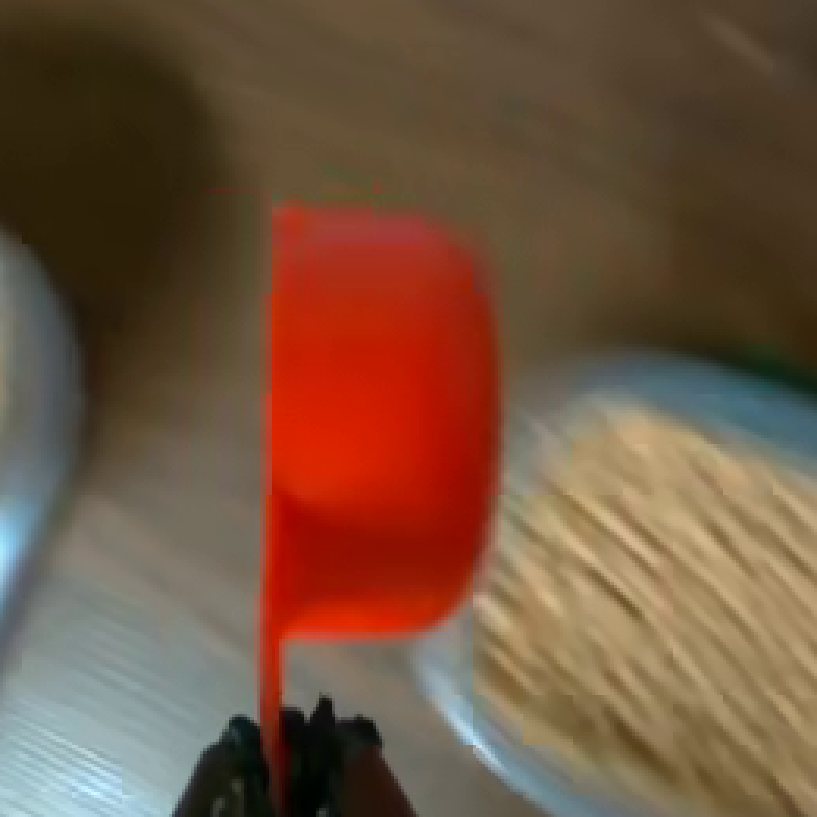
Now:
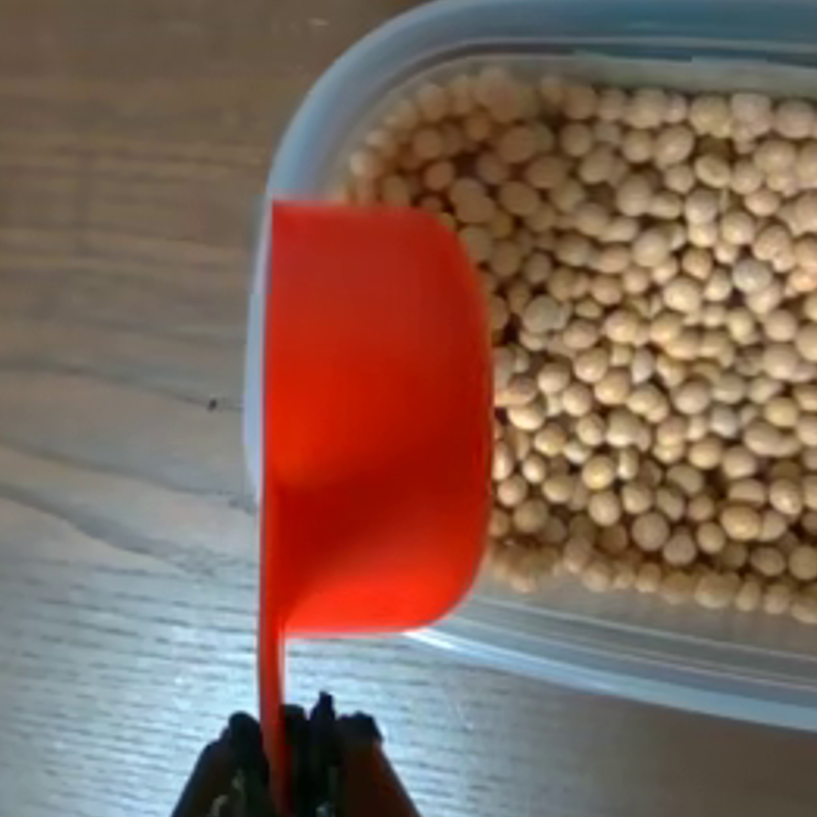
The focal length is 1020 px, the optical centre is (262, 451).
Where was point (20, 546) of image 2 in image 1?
[150, 620]
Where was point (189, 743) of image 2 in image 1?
out of view
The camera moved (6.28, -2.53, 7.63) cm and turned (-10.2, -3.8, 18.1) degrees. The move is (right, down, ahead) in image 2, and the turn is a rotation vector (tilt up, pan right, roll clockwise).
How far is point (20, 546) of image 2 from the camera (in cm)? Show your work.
In image 1: (150, 620)
Lens distortion: small
Without the rotation = (150, 620) rotated by (10.2, 3.8, -18.1) degrees = (247, 455)
Parallax in x = 247 - 20 = 227 px
Pixels from centre = 247 - 262 = -15 px
Depth = (focal length · move right - pixels from centre · move ahead) / parallax = (1020 · 6.28 - (-15) · 7.63) / 227 = (6405.6 - (-114.45)) / 227 = 6520.05 / 227 = 28.7 cm
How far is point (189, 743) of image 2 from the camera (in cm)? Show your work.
In image 1: out of view, so can't triangulate
Estimated depth ≈ 28.9 cm
